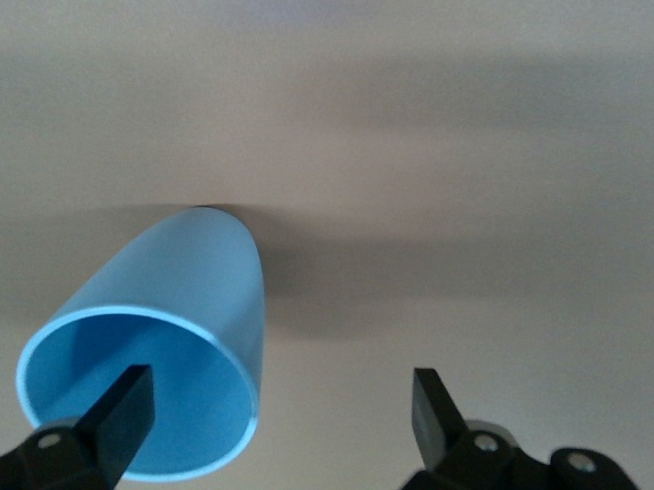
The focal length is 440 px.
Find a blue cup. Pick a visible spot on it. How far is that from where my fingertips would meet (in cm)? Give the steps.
Where the fingertips would meet: pixel (287, 378), depth: about 16.4 cm
Blue cup: pixel (174, 304), depth: about 13.5 cm
Forward = object depth - fingertip depth = 13.5 - 16.4 = -2.9 cm
Right of the fingertips: about -3.3 cm
Down from the fingertips: about -3.3 cm
Distance = sqrt(forward^2 + right^2 + down^2) = sqrt((-2.9)^2 + (-3.3)^2 + (-3.3)^2) = 5.5 cm
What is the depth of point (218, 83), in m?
0.20
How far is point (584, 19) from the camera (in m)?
0.19
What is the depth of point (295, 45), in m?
0.20
